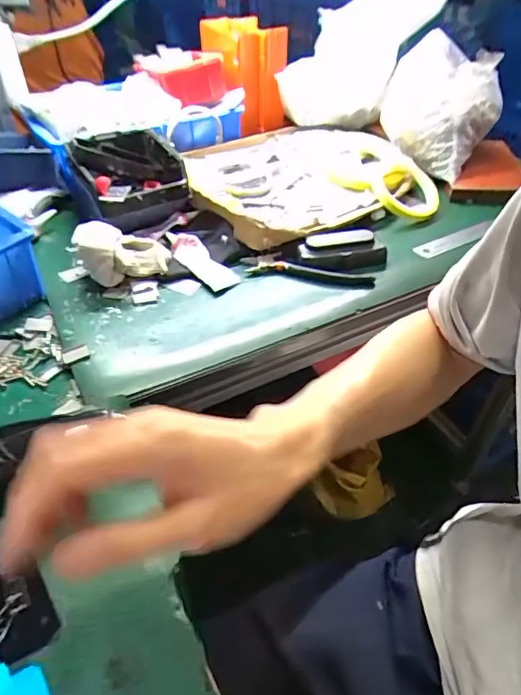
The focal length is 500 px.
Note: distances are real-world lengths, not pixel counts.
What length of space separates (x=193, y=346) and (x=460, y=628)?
1.093 feet

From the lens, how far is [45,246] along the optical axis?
60.5 cm

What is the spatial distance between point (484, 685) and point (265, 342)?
320 mm

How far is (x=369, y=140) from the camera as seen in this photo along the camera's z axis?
0.723 m

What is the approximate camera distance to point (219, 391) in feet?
1.619

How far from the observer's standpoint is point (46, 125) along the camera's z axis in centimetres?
61.6

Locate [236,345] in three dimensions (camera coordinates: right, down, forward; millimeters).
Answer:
(-25, -2, 509)

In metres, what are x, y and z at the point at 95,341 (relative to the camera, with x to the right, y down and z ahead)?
(-0.159, -0.005, 0.477)

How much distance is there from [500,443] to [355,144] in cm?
74.3

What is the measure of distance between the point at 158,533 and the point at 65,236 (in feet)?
1.619

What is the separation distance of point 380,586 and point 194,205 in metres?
0.477

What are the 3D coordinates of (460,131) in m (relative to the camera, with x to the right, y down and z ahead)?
(0.272, -0.292, 0.672)

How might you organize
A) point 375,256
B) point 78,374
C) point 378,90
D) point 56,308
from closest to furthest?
point 78,374 → point 56,308 → point 375,256 → point 378,90

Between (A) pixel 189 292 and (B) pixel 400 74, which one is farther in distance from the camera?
(B) pixel 400 74

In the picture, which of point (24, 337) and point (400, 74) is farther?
point (400, 74)

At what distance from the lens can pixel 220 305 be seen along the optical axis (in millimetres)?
528

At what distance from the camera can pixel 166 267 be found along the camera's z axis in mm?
556

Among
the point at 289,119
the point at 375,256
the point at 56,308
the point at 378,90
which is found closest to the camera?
the point at 56,308

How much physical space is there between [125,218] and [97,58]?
2.504ft

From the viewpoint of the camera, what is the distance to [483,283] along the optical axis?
352mm

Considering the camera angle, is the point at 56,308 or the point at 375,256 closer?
the point at 56,308

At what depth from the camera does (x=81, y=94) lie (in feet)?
2.128

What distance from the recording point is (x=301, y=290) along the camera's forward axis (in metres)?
0.552
